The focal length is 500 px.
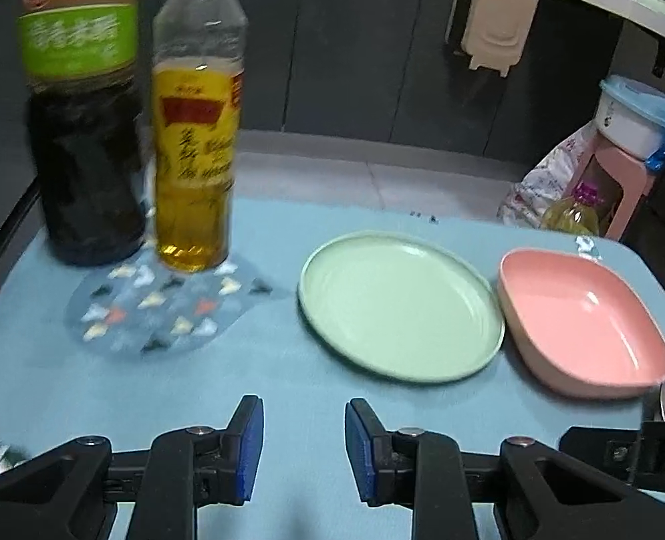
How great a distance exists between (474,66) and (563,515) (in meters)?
1.347

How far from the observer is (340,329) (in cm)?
30.4

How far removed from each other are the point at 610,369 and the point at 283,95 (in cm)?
124.0

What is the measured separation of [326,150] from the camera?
58.72 inches

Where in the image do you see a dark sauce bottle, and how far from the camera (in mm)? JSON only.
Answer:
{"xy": [86, 111], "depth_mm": 252}

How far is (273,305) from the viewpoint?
314 millimetres

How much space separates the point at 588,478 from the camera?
0.078m

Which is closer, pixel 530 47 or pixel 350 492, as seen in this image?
pixel 350 492

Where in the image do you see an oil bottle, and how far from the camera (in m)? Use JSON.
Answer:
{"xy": [196, 111], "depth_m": 0.258}

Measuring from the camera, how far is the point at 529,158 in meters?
1.559

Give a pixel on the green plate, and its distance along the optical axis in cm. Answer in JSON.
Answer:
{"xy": [401, 305], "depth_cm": 33.1}

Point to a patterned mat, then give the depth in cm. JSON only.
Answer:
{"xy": [160, 313], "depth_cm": 29.2}

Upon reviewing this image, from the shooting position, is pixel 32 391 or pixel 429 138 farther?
pixel 429 138

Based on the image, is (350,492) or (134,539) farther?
(350,492)

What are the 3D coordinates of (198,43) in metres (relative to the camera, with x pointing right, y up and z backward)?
(-0.068, 0.119, -0.237)

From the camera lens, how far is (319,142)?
1.473 meters

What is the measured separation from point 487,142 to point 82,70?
57.61 inches

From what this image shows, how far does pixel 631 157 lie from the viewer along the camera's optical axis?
953 millimetres

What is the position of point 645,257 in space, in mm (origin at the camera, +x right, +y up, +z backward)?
(685, 34, -945)

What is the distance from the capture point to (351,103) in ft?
4.601

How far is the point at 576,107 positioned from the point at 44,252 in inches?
62.56

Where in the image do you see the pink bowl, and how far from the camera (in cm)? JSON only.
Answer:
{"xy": [580, 323], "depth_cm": 34.8}
